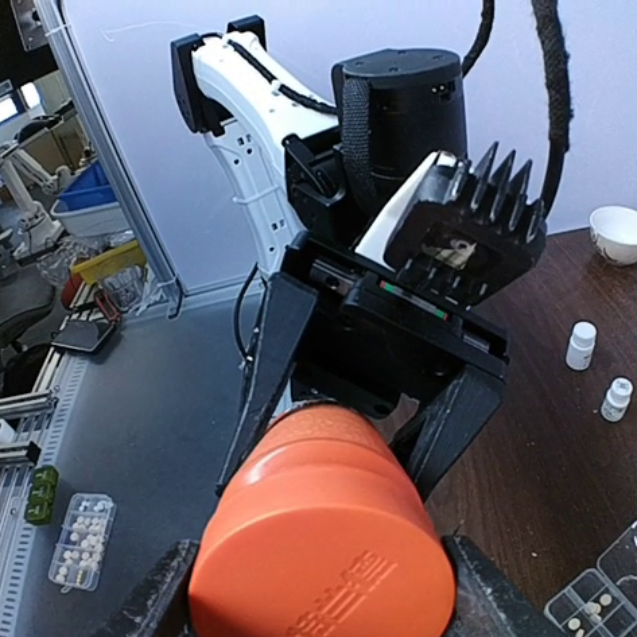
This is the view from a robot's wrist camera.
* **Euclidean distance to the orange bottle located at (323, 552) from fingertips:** 3 centimeters
